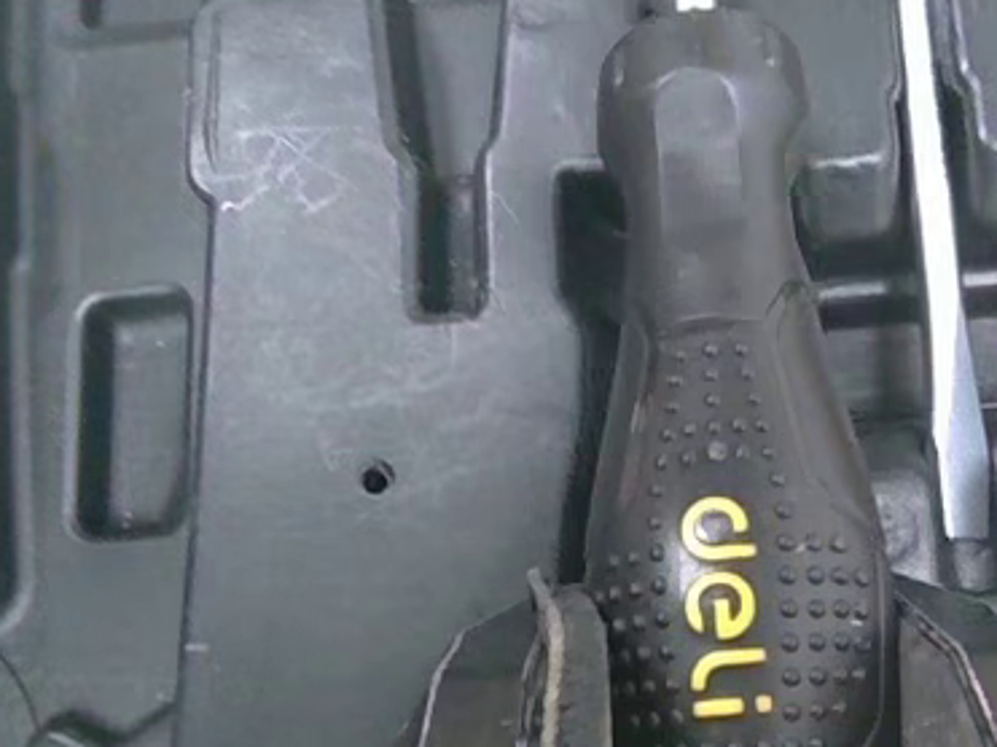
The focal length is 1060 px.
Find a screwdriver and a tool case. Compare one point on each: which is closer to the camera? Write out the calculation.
Screwdriver: pixel (737, 565), depth ≈ 8.2 cm
Tool case: pixel (221, 530), depth ≈ 11.1 cm
Depths: 8.2 < 11.1
Closer to the camera: screwdriver
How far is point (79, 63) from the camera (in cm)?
13.3
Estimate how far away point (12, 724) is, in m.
0.118
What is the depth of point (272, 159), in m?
0.118
